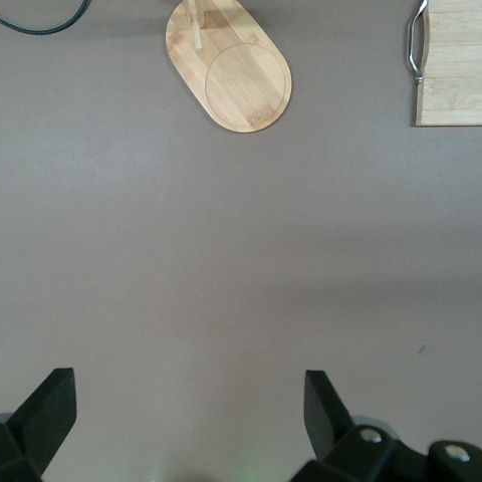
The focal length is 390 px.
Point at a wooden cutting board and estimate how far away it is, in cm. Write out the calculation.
Position in the image: (238, 77)
Edges: (192, 90), (264, 33)
Size in the image = sqrt((264 - 192)^2 + (90 - 33)^2) = 92 px
Actual size: about 13.4 cm
Distance from the camera = focal length * actual size / size in the image = 390 * 13.4 / 92 = 56.8 cm
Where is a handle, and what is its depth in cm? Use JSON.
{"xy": [417, 70], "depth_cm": 57.2}
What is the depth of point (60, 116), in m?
0.60
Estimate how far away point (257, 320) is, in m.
0.64
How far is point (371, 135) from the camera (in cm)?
59.3
